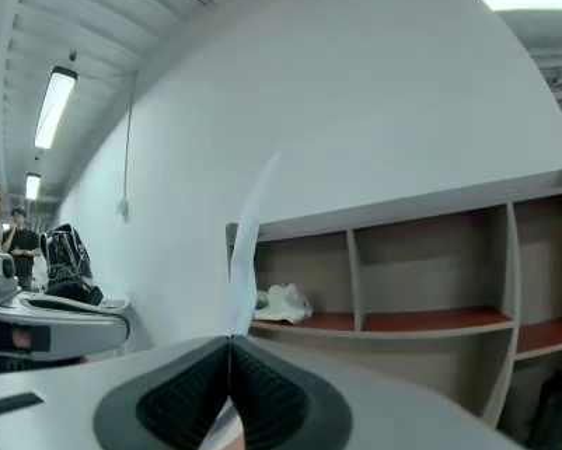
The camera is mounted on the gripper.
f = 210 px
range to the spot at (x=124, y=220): 116.2 cm
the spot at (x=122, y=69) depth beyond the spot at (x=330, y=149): 69.0 cm
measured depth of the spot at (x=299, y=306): 49.4 cm
